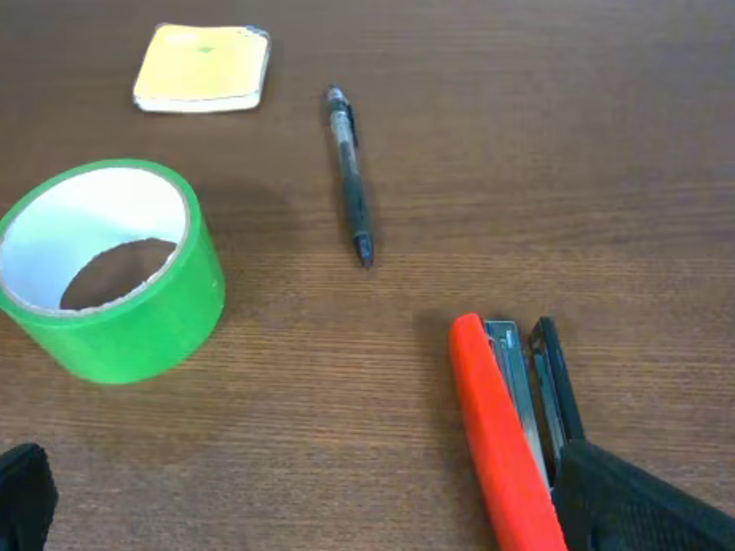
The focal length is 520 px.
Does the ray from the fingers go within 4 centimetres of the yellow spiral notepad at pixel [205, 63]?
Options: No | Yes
No

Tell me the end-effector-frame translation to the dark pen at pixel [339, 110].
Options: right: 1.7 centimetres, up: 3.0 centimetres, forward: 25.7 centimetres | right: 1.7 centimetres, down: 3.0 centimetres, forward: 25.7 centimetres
right: 1.7 centimetres, up: 3.0 centimetres, forward: 25.7 centimetres

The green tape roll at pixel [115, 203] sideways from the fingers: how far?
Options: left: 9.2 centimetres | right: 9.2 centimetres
left: 9.2 centimetres

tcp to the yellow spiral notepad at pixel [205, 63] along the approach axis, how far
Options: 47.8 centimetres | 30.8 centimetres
30.8 centimetres

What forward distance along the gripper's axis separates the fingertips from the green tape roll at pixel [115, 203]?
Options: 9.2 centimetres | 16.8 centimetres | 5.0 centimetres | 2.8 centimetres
16.8 centimetres

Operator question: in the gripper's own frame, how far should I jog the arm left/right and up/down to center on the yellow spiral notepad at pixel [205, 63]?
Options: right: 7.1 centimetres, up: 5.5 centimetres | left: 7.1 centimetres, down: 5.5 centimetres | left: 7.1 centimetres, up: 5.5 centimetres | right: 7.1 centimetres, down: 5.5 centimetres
left: 7.1 centimetres, up: 5.5 centimetres

